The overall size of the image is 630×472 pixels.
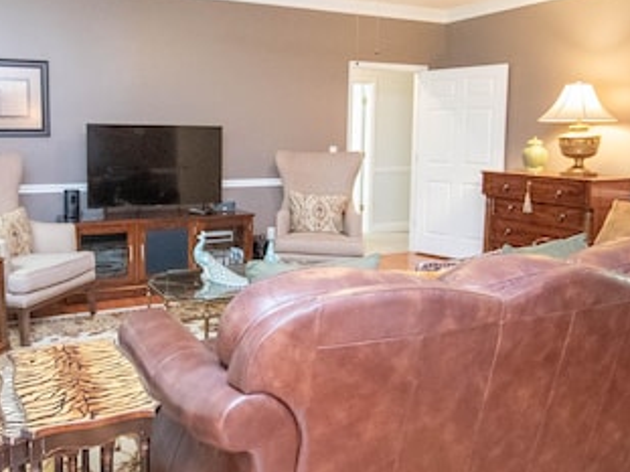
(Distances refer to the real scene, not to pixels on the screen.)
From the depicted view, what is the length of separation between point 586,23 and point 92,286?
14.7 feet

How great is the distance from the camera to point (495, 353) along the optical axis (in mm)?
1567

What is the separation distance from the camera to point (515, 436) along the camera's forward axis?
1.78 m

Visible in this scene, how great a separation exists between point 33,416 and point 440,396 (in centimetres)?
107

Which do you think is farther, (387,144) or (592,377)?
(387,144)

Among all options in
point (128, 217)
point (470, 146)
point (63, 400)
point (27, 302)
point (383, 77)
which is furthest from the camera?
point (383, 77)

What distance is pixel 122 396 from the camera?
179 centimetres

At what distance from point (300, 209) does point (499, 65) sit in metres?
2.45

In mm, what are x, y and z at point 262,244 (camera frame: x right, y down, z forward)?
(-506, 50, 4886)

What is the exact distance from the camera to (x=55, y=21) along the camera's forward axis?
3.78 metres

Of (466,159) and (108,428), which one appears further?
(466,159)

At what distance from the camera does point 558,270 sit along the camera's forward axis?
165 cm

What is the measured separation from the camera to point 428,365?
4.77ft

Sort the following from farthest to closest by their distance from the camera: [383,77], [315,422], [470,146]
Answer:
[383,77] → [470,146] → [315,422]

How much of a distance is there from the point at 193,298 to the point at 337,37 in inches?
139

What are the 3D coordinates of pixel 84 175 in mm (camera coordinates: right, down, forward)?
(-1892, -493, 4139)

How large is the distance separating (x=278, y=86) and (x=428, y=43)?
189cm

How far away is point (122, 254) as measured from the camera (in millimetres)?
3974

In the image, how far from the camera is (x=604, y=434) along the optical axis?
207cm

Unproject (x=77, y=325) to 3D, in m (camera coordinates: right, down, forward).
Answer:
(-1.57, 0.58, 3.44)

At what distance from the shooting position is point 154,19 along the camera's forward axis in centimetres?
422

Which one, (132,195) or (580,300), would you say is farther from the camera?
(132,195)

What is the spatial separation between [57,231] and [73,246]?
152mm
